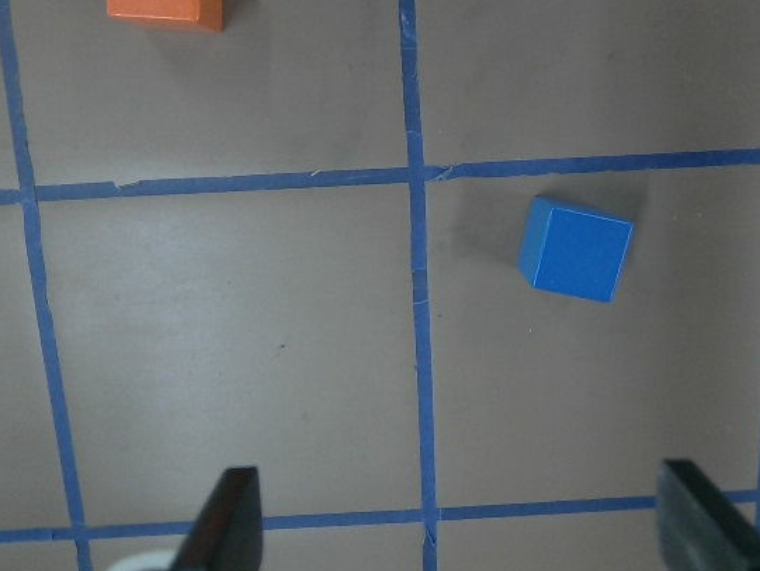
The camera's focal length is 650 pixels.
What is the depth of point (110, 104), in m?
0.401
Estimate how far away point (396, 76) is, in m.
0.401
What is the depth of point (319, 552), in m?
0.462
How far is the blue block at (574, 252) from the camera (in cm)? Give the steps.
Actual size: about 6.3 cm
Edges: (522, 238), (623, 265)
Size in pixels = sqrt((623 - 522)^2 + (265 - 238)^2) = 105 px
Depth = focal length * actual size / size in pixels = 650 * 6.3 / 105 = 39.0 cm
